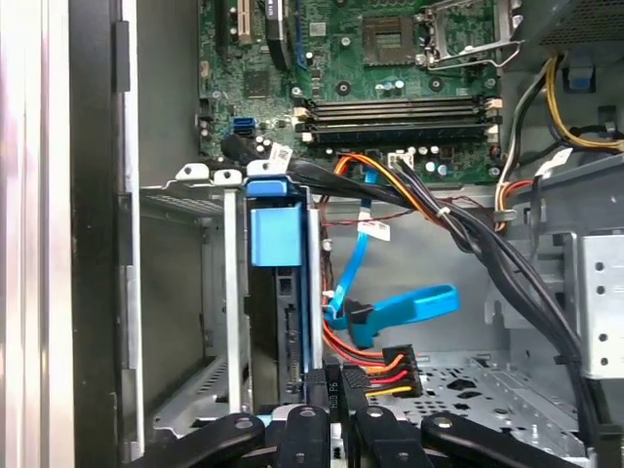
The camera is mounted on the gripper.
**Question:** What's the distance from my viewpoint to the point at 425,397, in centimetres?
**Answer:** 25.7 cm

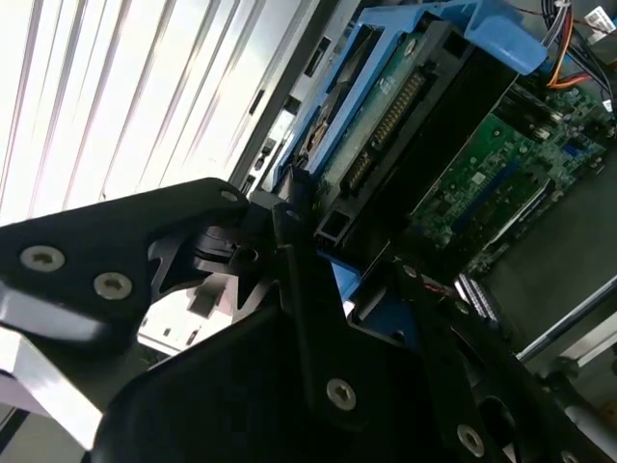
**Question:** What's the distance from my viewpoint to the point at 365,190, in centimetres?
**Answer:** 11.7 cm

